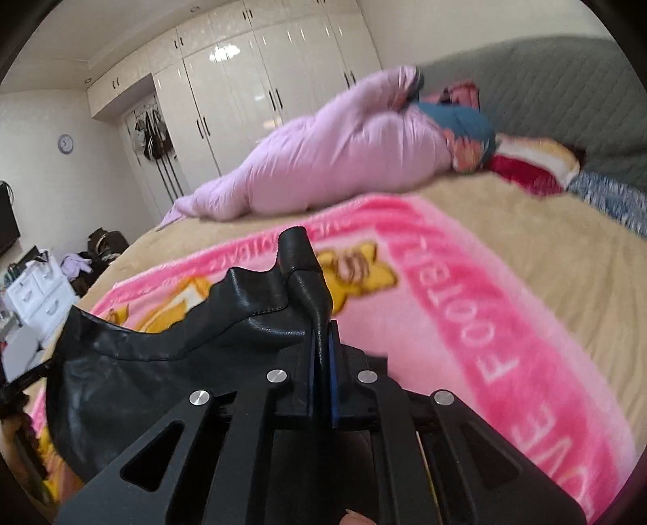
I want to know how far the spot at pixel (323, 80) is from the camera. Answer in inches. 78.9 inches
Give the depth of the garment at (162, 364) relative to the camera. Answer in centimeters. 19.6 centimeters
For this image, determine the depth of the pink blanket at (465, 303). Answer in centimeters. 25.8 centimeters
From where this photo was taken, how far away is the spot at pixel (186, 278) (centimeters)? 52.5 centimeters
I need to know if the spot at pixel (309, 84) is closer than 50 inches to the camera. No
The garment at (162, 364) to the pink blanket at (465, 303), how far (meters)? 0.340 meters
